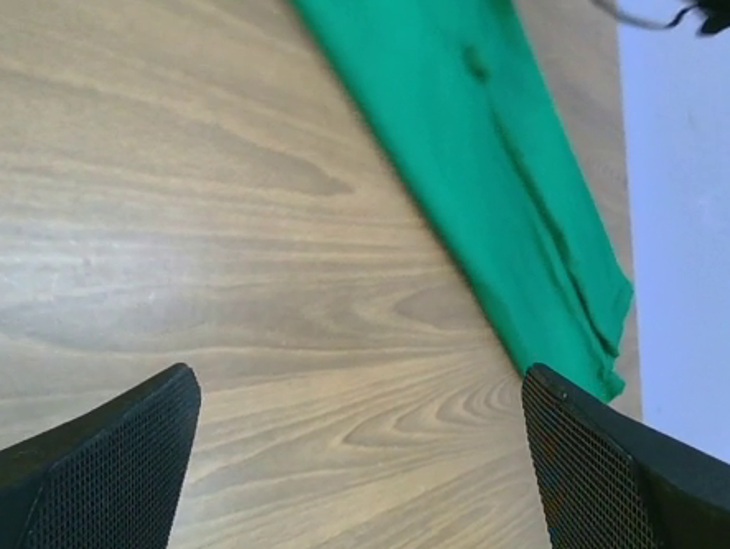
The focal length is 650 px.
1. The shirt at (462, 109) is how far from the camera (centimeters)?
44.1
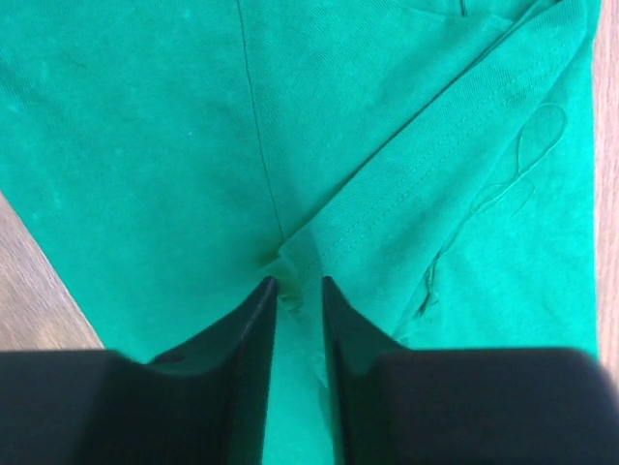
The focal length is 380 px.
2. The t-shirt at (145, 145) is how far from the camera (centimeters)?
13.8
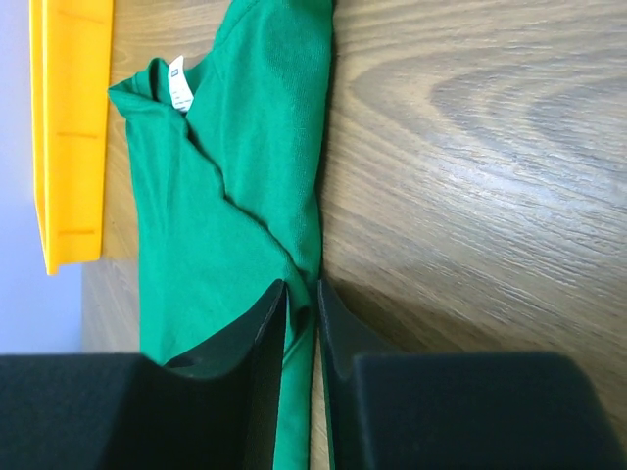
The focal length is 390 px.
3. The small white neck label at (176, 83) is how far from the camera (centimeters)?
22.9
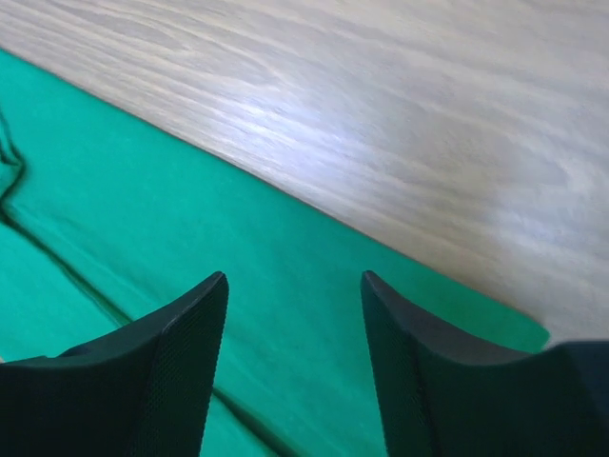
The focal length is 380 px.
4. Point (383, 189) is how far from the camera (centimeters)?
19.2
